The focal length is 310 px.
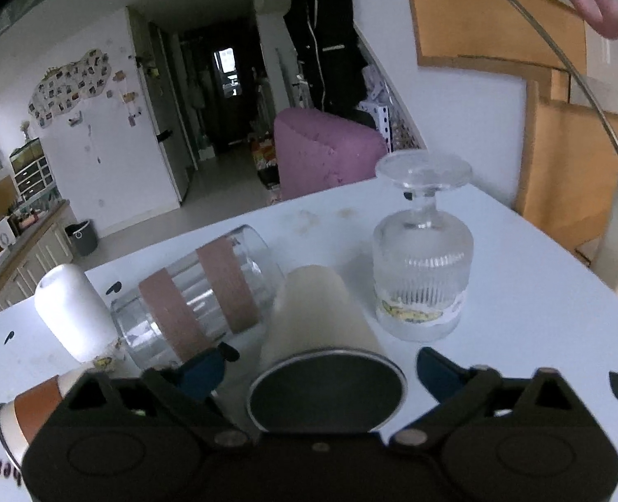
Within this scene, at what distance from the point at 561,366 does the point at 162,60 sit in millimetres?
3616

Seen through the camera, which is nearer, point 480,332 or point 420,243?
point 420,243

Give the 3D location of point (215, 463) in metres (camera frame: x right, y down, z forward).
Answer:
(-0.017, 0.037, 0.043)

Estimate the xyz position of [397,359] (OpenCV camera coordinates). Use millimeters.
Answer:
(62, 75, 198)

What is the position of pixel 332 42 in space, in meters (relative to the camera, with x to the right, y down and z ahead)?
(0.052, -0.534, 0.647)

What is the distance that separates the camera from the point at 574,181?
0.978 ft

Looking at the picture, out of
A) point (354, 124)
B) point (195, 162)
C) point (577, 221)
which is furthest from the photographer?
point (195, 162)

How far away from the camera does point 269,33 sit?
193.9cm

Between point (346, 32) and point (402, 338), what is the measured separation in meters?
0.704

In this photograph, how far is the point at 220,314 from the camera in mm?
201

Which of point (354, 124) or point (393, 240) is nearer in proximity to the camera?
point (393, 240)

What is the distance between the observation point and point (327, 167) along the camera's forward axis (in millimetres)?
652

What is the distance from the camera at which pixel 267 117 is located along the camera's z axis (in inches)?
125.89

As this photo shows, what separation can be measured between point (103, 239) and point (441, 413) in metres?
3.036

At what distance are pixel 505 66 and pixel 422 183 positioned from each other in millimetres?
268

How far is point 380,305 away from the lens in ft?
0.695

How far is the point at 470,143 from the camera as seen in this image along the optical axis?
1.242 feet

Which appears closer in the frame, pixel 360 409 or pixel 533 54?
pixel 360 409

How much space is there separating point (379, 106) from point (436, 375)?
65.3 centimetres

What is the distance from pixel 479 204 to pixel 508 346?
0.222 metres

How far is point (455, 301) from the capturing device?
0.185 metres

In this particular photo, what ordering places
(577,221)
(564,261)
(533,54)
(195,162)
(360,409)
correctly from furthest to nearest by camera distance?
(195,162) → (533,54) → (577,221) → (564,261) → (360,409)

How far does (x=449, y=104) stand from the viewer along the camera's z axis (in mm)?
393
